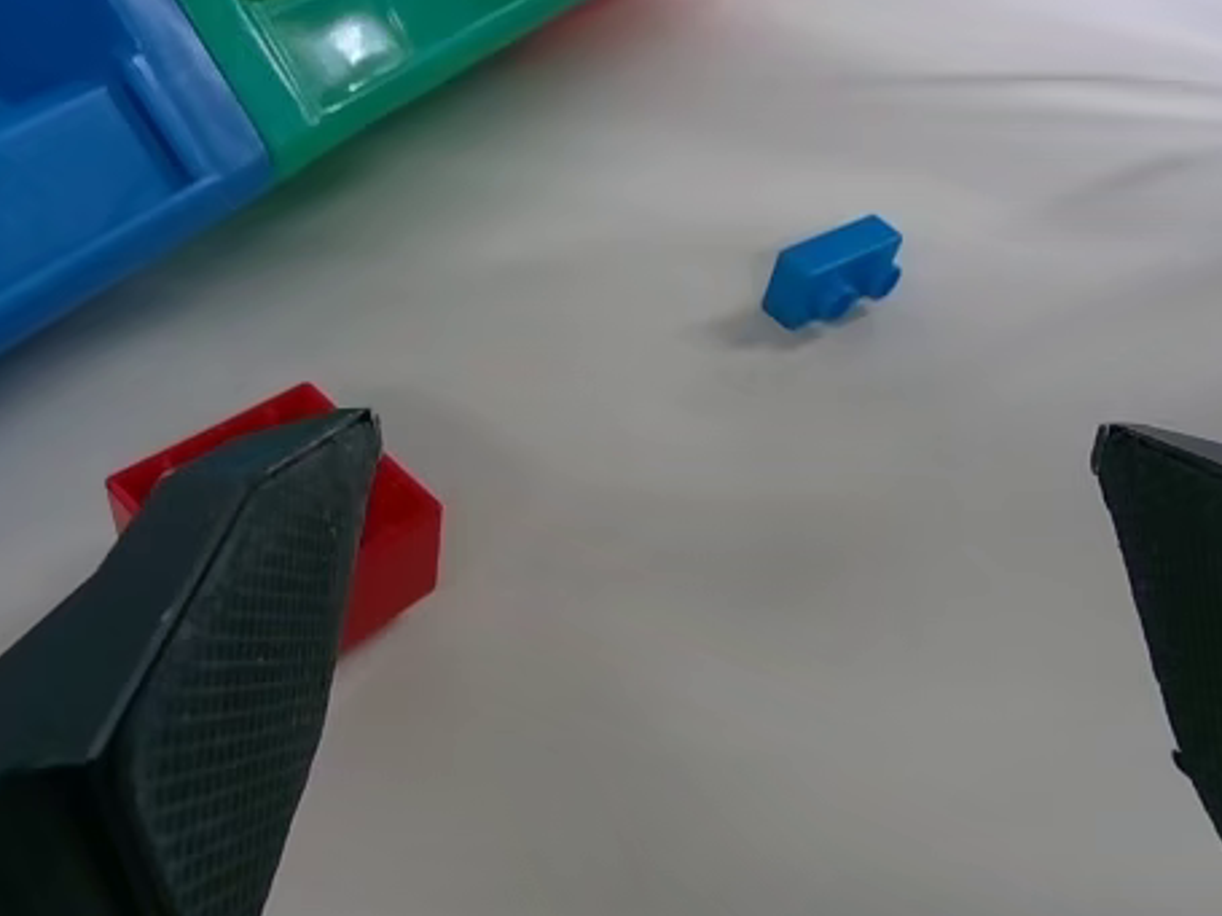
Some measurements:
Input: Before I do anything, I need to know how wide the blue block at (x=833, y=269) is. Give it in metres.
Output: 0.018 metres
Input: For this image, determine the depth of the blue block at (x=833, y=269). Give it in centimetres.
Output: 22.0 centimetres
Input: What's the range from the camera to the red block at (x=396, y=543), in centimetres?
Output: 14.0 centimetres
